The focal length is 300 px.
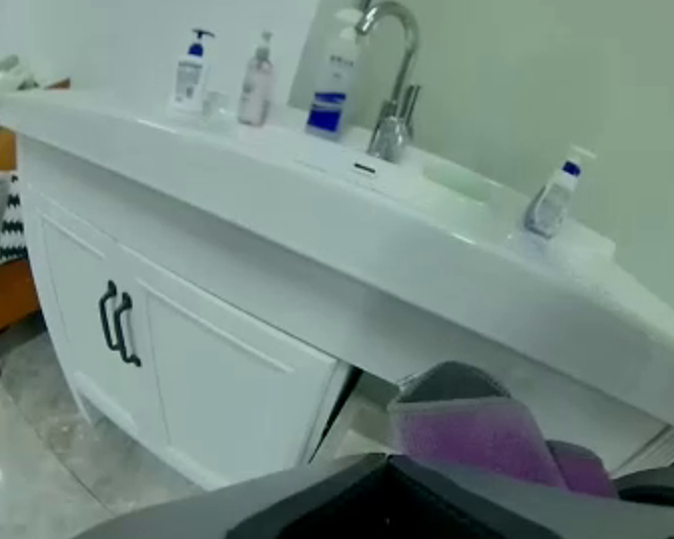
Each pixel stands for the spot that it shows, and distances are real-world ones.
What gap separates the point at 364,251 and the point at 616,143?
83.1cm

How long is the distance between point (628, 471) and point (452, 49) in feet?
2.90

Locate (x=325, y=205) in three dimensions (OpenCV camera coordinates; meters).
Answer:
(-0.006, -0.035, 0.167)

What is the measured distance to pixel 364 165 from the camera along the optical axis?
534mm

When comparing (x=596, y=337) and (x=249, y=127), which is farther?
(x=249, y=127)

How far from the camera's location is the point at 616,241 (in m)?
0.61

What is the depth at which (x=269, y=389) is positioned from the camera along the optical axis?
11.74 inches

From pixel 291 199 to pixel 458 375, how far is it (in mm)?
133

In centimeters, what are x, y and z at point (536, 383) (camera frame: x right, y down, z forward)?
(14.6, 8.3, 18.3)

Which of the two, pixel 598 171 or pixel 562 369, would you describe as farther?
pixel 598 171

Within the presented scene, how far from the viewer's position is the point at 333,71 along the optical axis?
0.51 m

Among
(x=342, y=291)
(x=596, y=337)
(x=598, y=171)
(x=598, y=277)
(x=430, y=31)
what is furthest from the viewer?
(x=430, y=31)

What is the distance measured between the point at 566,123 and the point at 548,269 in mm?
734

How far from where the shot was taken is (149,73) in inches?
31.94

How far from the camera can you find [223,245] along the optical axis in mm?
255

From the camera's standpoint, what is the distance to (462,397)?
4.96 inches

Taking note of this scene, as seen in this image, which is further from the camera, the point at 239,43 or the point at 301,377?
the point at 239,43

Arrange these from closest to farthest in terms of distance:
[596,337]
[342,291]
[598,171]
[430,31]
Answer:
[596,337], [342,291], [598,171], [430,31]

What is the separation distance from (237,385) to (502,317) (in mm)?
284

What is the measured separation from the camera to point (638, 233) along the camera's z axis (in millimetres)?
577

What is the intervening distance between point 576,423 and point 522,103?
0.74 m

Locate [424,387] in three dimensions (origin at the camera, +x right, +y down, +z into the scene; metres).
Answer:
(0.042, 0.058, 0.136)

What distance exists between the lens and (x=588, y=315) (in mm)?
125
